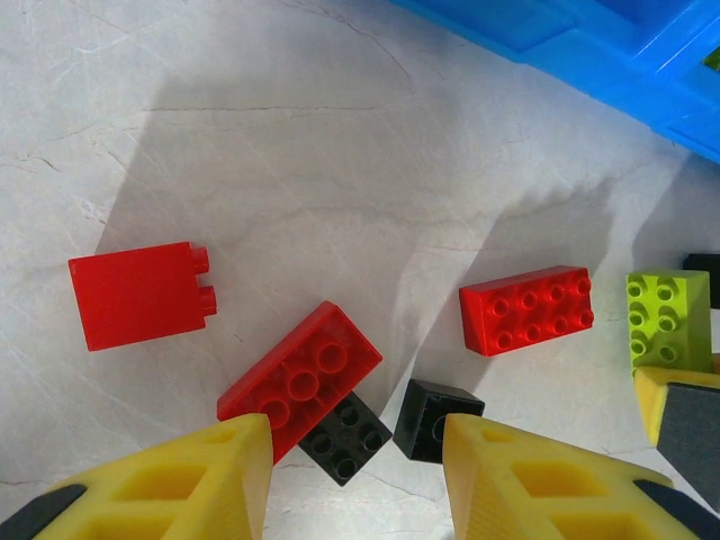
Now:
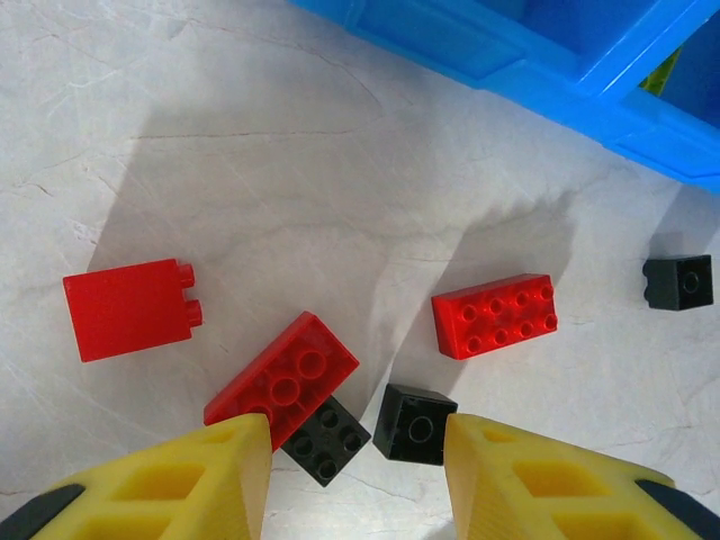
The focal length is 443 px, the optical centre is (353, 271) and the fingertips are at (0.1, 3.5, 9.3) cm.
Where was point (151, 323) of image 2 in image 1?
[162, 311]
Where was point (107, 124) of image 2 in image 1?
[117, 94]
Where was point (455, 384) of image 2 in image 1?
[481, 381]
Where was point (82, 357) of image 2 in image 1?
[89, 345]
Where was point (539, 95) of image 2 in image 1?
[588, 70]
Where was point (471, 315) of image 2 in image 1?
[503, 309]
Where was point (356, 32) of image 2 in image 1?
out of view
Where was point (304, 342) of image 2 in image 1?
[324, 334]
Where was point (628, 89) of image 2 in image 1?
[689, 65]
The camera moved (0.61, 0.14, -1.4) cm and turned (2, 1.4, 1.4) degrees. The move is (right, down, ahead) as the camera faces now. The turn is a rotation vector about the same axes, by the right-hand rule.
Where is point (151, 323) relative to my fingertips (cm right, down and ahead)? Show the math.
Same point in image 1: (162, 311)
Lens distortion: small
Without the rotation = (162, 311) rotated by (-2, -1.4, -1.4) degrees = (149, 332)
Parallax in y = 332 − 323 = 9 px, too small to triangulate
Depth by eye ≈ 16.4 cm
Right of the camera = (x − centre x) × depth / focal length = (151 − 353) × 16.4 / 443 = -7.5 cm
Down from the camera = (y − centre y) × depth / focal length = (323 − 271) × 16.4 / 443 = 1.9 cm
Offset = (right, down, depth) − fingertips = (-7.5, 1.9, 16.4) − (0.1, 3.5, 9.3) = (-7.6, -1.6, 7.1) cm
Is that point where the fingertips would close? no
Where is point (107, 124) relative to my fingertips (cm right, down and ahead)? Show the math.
Same point in image 1: (117, 94)
Lens distortion: small
Without the rotation = (117, 94) rotated by (-2, -1.4, -1.4) degrees = (102, 115)
Parallax in y = 115 − 124 = -9 px, too small to triangulate
Depth by eye ≈ 18.5 cm
Right of the camera = (x − centre x) × depth / focal length = (107 − 353) × 18.5 / 443 = -10.3 cm
Down from the camera = (y − centre y) × depth / focal length = (124 − 271) × 18.5 / 443 = -6.1 cm
Offset = (right, down, depth) − fingertips = (-10.3, -6.1, 18.5) − (0.1, 3.5, 9.3) = (-10.4, -9.6, 9.2) cm
Is that point where the fingertips would close? no
